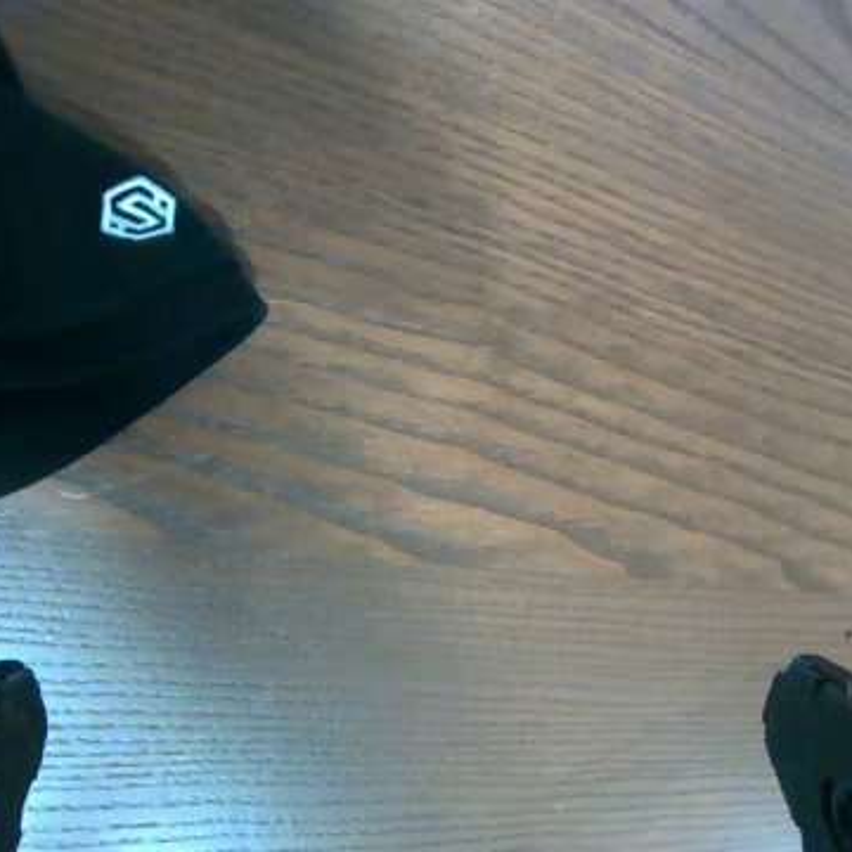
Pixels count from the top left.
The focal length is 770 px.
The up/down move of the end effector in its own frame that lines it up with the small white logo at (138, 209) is 3.7 cm up.
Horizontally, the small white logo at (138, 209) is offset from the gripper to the left.
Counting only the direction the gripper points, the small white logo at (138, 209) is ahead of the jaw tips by 12.3 cm.
